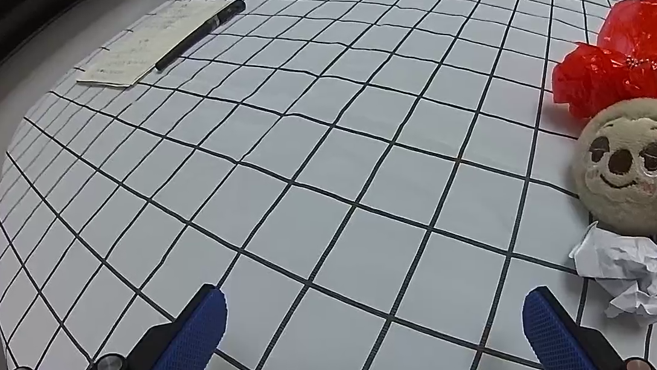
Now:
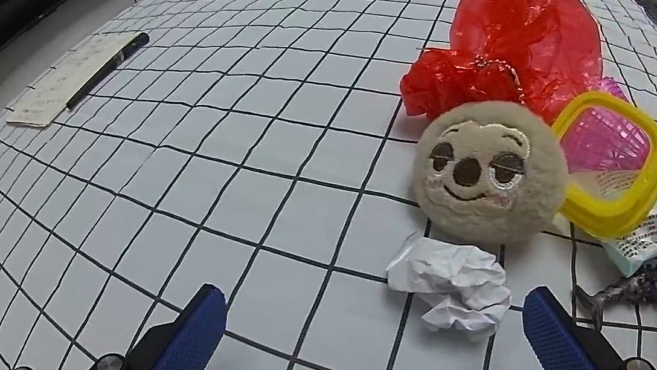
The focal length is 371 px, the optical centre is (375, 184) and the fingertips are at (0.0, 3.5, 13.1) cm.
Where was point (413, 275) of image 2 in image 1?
[606, 261]
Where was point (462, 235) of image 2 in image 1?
[615, 223]
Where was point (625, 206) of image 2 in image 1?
out of view
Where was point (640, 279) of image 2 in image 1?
out of view
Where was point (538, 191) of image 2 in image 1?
out of view
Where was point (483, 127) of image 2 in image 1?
[635, 121]
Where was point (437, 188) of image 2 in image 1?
[594, 178]
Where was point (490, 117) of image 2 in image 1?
[641, 112]
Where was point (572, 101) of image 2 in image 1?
out of view
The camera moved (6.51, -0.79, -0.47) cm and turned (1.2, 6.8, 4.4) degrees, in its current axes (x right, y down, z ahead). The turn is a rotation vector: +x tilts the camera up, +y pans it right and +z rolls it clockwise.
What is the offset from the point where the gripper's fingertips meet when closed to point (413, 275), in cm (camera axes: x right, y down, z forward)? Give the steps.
Match in image 1: (606, 261)
Lens distortion: too large to triangulate
Estimated depth ~ 14.0 cm
Right of the camera = (x - centre x) * depth / focal length = (413 - 375) * 14.0 / 371 = 1.4 cm
Down from the camera = (y - centre y) * depth / focal length = (275 - 184) * 14.0 / 371 = 3.4 cm
Offset = (right, down, depth) - fingertips = (1.4, 3.4, 14.0) - (0.0, 3.5, 13.1) = (1.4, -0.1, 0.9) cm
Between the fingers? maybe
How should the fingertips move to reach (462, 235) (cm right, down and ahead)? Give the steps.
Match in image 1: (615, 223)
Lens distortion: too large to triangulate
Estimated depth ~ 16.0 cm
Right of the camera = (x - centre x) * depth / focal length = (462 - 375) * 16.0 / 371 = 3.8 cm
Down from the camera = (y - centre y) * depth / focal length = (235 - 184) * 16.0 / 371 = 2.2 cm
Offset = (right, down, depth) - fingertips = (3.8, 2.2, 16.0) - (0.0, 3.5, 13.1) = (3.8, -1.3, 2.9) cm
Between the fingers? no
